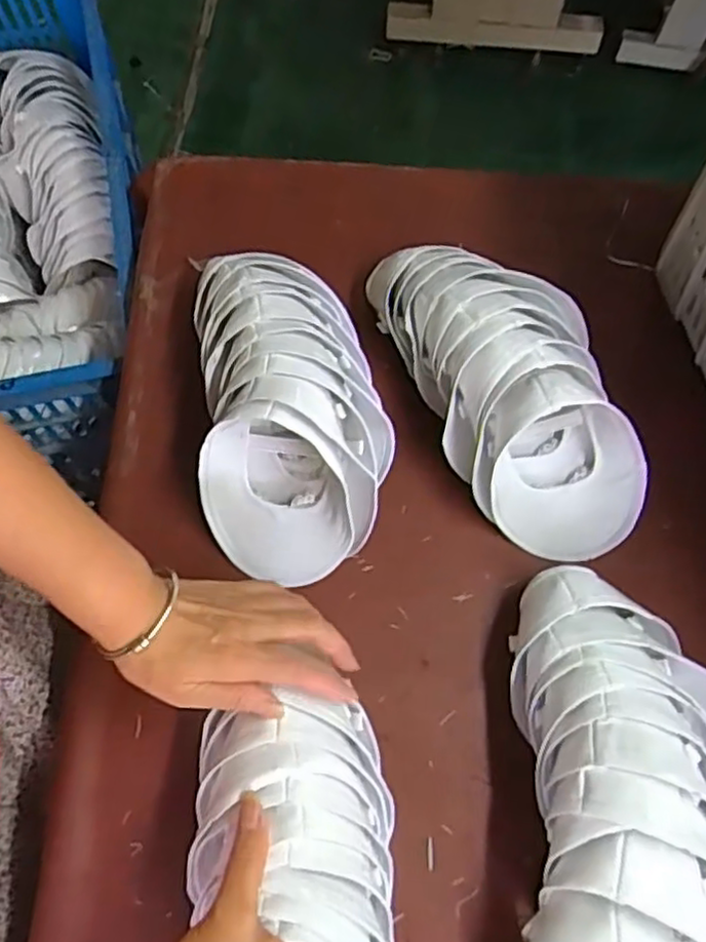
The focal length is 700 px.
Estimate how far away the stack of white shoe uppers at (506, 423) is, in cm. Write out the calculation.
Edges: (442, 246), (601, 556)
True size ≈ 30.5 cm
Size in pixels = √((601 - 442)² + (556 - 246)²) = 348 px
Distance from the camera = focal length × true size / size in pixels = 700 × 30.5 / 348 = 61.4 cm
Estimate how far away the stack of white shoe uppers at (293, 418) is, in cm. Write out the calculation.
Edges: (284, 256), (293, 587)
True size ≈ 28.2 cm
Size in pixels = √((293 - 284)² + (587 - 256)²) = 331 px
Distance from the camera = focal length × true size / size in pixels = 700 × 28.2 / 331 = 59.6 cm
